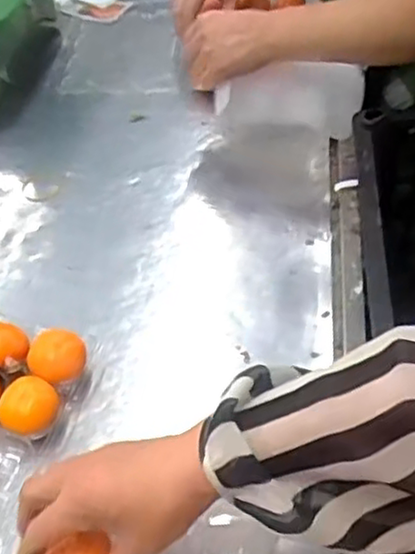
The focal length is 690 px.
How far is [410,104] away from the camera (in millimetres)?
852

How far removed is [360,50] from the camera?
0.710m

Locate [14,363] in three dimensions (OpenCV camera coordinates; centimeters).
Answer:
(-16.8, 7.6, 59.4)

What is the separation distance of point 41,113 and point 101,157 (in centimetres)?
12.5

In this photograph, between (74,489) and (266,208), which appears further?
(266,208)

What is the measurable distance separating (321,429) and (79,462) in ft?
0.554

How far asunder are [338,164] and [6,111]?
1.420 ft

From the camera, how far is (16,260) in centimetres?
72.5

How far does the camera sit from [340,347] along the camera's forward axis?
24.20 inches

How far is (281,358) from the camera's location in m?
0.627

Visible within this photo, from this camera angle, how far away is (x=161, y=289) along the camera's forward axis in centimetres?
68.7

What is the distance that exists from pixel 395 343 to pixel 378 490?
0.088m

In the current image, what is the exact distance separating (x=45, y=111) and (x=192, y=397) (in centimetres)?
48.4

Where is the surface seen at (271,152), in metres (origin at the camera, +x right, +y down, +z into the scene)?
(0.075, -0.145, 0.816)

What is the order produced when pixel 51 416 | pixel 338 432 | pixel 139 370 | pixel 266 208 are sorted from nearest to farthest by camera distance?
pixel 338 432, pixel 51 416, pixel 139 370, pixel 266 208

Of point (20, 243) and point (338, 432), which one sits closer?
point (338, 432)

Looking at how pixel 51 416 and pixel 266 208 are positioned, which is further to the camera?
pixel 266 208

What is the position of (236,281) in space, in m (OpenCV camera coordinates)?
(0.029, 0.004, 0.697)

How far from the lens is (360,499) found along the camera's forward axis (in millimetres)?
404

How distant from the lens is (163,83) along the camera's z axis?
3.025 feet

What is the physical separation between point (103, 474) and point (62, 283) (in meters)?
0.305

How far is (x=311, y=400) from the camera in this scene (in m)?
0.394

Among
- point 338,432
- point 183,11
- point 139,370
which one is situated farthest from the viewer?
point 183,11
